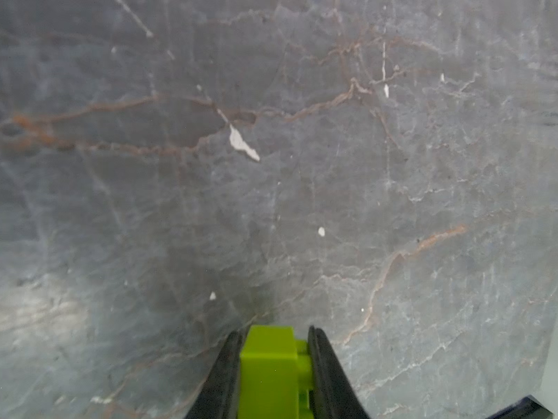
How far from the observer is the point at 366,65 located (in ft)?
0.385

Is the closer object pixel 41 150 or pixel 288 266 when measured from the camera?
pixel 41 150

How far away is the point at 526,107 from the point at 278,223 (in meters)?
0.234

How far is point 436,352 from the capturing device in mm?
178

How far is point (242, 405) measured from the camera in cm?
7.2

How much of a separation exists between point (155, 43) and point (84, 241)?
0.066 meters

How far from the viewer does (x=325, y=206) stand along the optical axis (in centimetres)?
11.7

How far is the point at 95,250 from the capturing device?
0.077 meters

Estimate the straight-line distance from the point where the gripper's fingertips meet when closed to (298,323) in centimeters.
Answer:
2.5

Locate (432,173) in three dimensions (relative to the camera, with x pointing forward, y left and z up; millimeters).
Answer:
(150, -97, 21)

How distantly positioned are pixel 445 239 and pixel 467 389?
0.465ft

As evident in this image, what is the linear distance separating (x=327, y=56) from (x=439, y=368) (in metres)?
0.219

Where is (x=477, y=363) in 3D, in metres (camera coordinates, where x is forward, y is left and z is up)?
(0.209, -0.173, -0.126)

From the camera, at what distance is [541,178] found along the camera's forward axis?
0.722ft

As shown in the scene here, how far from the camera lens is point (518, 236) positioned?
0.701 ft

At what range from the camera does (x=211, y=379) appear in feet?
0.225

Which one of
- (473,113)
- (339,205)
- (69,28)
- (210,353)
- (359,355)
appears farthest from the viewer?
(473,113)

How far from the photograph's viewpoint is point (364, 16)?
0.373ft

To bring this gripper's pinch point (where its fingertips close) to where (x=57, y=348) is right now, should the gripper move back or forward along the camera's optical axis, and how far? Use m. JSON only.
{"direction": "back", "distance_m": 0.020}

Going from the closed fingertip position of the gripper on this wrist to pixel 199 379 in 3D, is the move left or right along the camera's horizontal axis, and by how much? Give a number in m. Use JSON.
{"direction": "left", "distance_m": 0.032}

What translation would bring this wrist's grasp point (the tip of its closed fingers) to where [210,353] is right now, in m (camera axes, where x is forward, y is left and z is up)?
(0.004, 0.028, -0.007)

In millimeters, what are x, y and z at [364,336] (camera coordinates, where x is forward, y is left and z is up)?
(140, -51, -70)

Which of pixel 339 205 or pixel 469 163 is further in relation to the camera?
pixel 469 163

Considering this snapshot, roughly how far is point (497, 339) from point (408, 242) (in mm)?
168

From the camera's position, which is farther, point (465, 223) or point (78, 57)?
point (465, 223)

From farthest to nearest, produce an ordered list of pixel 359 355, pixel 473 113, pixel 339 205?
pixel 473 113 → pixel 359 355 → pixel 339 205

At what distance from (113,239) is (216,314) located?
48 mm
